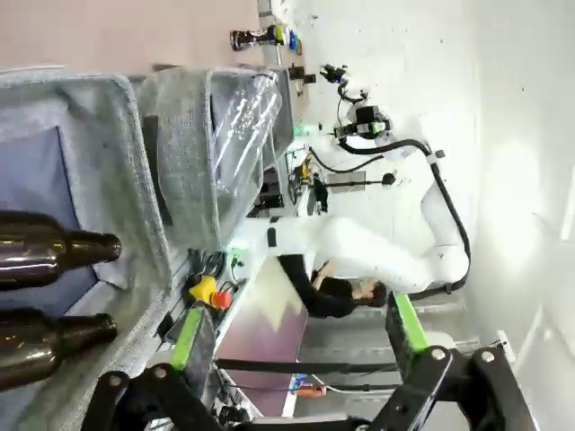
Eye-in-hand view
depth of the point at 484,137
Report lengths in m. It's roughly 2.82 metres from the lens.
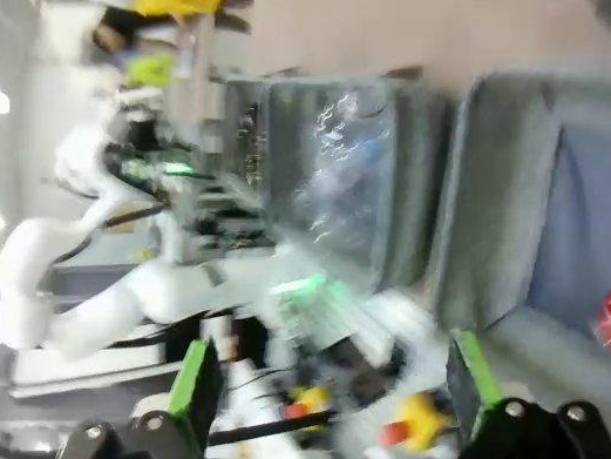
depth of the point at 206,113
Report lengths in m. It's roughly 2.27 metres from the lens.
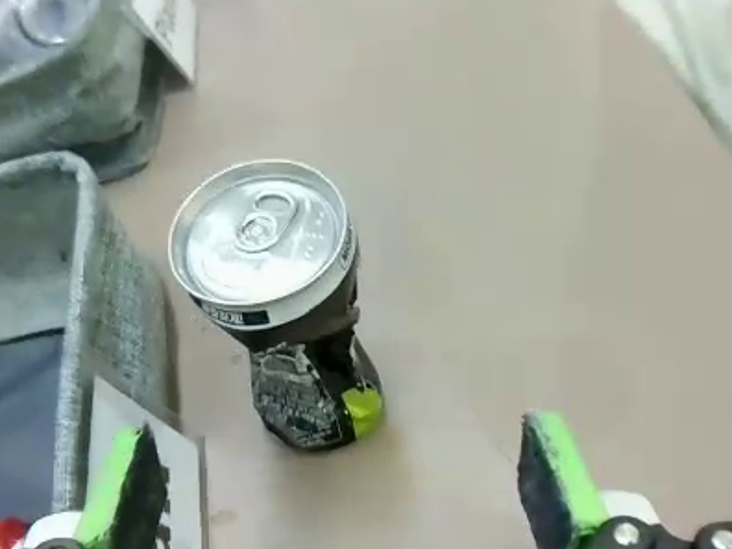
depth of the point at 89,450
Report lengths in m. It's roughly 0.21 metres from the lens.
